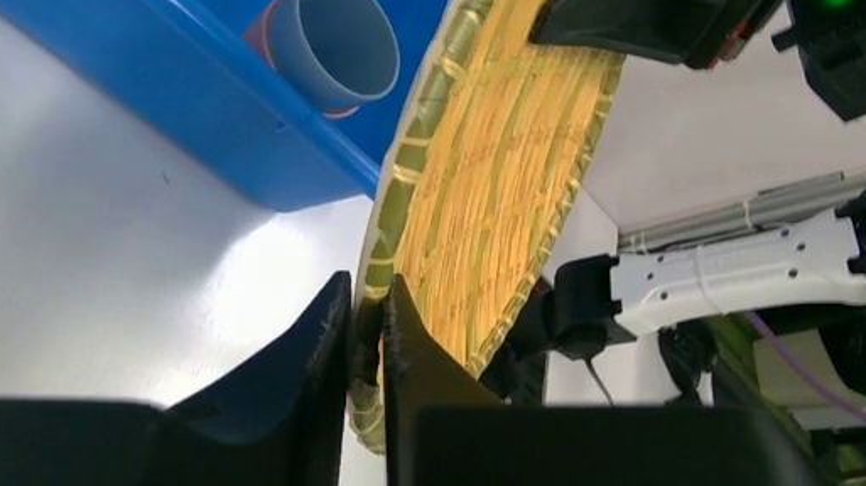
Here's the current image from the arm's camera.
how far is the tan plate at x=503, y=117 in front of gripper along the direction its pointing 2.6 inches
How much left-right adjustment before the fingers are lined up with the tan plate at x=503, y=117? Right: 1.5 inches
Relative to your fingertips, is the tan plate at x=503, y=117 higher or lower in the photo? Higher
